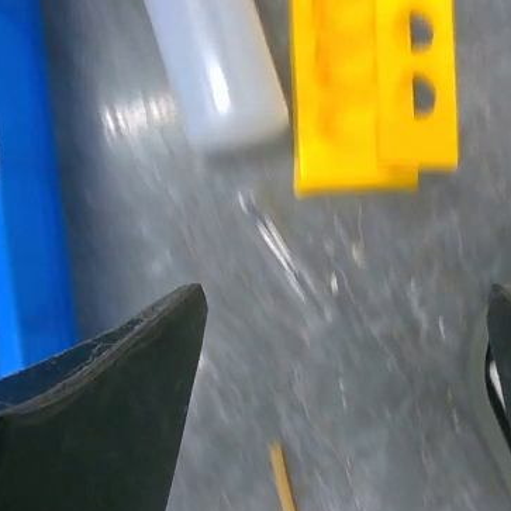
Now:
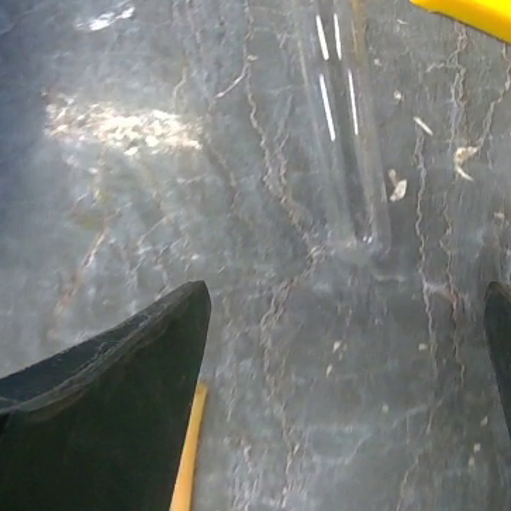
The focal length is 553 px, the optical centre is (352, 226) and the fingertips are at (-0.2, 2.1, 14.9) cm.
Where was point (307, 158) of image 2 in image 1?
[280, 288]
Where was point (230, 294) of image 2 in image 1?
[272, 384]
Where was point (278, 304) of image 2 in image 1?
[299, 377]
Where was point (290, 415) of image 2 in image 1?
[335, 442]
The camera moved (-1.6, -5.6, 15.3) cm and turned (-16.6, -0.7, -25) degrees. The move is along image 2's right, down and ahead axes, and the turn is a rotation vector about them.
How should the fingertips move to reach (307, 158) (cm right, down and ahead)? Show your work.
Same point in image 1: (280, 288)
Lens distortion: small
With the camera's turn undone = (280, 288) rotated by (16.6, 0.7, 25) degrees = (301, 96)
Disparity in y = 96 - 158 = -62 px
Pixels from centre = 96 - 226 = -130 px
Depth = (focal length * move down - pixels from centre * move ahead) / disparity = (553 * (-5.6) - (-130) * 15.3) / (-62) = (-3096.8 - (-1989)) / (-62) = -1107.8 / (-62) = 17.9 cm
Right of the camera = (x - centre x) * depth / focal length = (307 - 352) * 17.9 / 553 = -1.5 cm
Down from the camera = (y - centre y) * depth / focal length = (158 - 226) * 17.9 / 553 = -2.2 cm
Offset = (right, down, depth) - fingertips = (-1.5, -2.2, 17.9) - (-0.2, 2.1, 14.9) = (-1.3, -4.3, 3.0) cm
Between the fingers? no
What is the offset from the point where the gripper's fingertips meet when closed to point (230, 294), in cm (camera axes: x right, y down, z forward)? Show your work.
Same point in image 1: (272, 384)
Lens distortion: small
With the camera's turn undone = (272, 384) rotated by (16.6, 0.7, 25) degrees = (257, 179)
Disparity in y = 179 - 294 = -115 px
Pixels from centre = 179 - 226 = -47 px
Depth = (focal length * move down - pixels from centre * move ahead) / disparity = (553 * (-5.6) - (-47) * 15.3) / (-115) = (-3096.8 - (-719.1)) / (-115) = -2377.7 / (-115) = 20.7 cm
Right of the camera = (x - centre x) * depth / focal length = (230 - 352) * 20.7 / 553 = -4.6 cm
Down from the camera = (y - centre y) * depth / focal length = (294 - 226) * 20.7 / 553 = 2.5 cm
Offset = (right, down, depth) - fingertips = (-4.6, 2.5, 20.7) - (-0.2, 2.1, 14.9) = (-4.4, 0.4, 5.8) cm
Between the fingers? no
